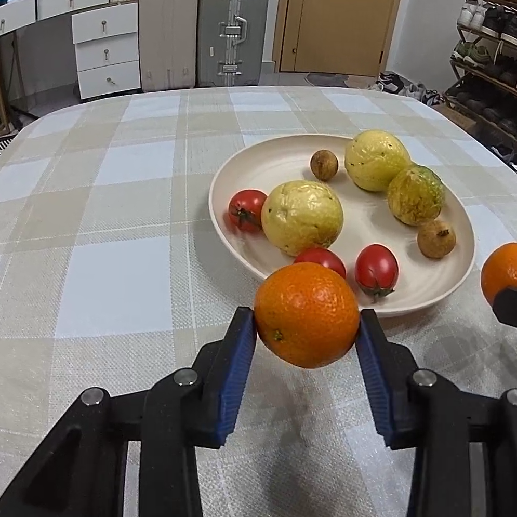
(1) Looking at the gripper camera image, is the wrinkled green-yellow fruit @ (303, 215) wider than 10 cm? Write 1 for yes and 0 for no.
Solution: 0
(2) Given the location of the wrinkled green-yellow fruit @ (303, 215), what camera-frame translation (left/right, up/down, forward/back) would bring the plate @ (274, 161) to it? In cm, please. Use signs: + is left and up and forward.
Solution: (-3.1, -6.4, -12.0)
